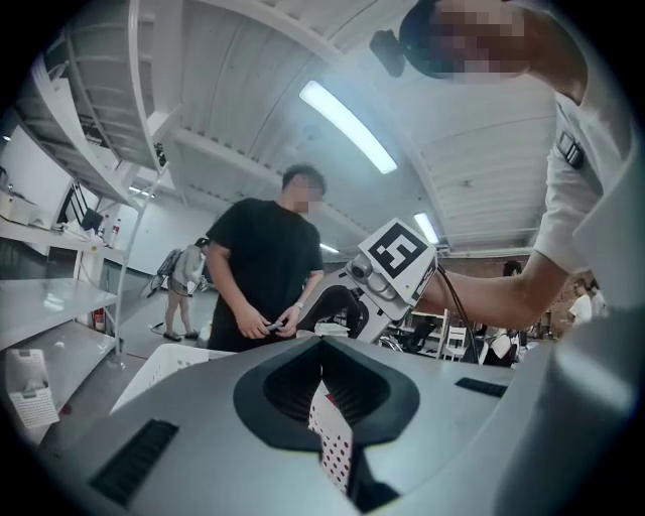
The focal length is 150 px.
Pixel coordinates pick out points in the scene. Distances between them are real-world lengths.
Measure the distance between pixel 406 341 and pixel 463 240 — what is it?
2.814 m

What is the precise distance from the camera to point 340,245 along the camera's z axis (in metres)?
5.144

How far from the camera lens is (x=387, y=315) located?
168mm

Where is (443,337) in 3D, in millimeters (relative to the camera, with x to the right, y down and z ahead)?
(2740, 1694, 2645)

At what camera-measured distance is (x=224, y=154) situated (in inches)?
73.89

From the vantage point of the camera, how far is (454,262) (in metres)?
3.216

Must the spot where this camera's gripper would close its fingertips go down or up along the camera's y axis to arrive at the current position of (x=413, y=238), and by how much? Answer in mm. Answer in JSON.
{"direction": "up", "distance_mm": 79}

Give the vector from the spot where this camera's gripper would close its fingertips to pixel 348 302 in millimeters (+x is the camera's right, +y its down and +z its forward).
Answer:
(37, 15, 134)

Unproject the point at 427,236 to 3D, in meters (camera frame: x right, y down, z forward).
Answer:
(2.136, -0.498, 2.667)

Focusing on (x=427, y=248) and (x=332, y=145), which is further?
(x=332, y=145)

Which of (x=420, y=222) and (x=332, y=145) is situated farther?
(x=420, y=222)

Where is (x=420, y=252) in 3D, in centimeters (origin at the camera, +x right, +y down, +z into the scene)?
(10.6, -0.9, 14.5)

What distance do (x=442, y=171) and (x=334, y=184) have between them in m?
1.735

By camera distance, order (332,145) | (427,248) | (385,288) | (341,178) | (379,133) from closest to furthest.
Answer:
1. (427,248)
2. (385,288)
3. (379,133)
4. (332,145)
5. (341,178)

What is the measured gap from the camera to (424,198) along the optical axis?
2.222 metres

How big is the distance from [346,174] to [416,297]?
2.536 meters

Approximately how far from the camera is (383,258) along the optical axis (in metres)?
0.171

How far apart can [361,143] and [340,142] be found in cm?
57.2

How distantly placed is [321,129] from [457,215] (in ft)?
9.255

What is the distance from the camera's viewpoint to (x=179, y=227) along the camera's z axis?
3725 mm

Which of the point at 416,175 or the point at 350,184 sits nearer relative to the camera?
the point at 416,175

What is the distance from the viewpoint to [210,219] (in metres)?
4.327

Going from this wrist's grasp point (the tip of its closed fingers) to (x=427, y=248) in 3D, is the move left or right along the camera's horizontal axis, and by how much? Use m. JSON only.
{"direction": "right", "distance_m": 0.105}

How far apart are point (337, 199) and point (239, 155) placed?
194.5 centimetres

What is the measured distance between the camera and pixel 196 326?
2.404 metres

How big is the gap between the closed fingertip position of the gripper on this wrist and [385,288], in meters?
0.099

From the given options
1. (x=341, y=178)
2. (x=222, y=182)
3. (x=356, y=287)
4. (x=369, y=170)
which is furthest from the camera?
(x=222, y=182)
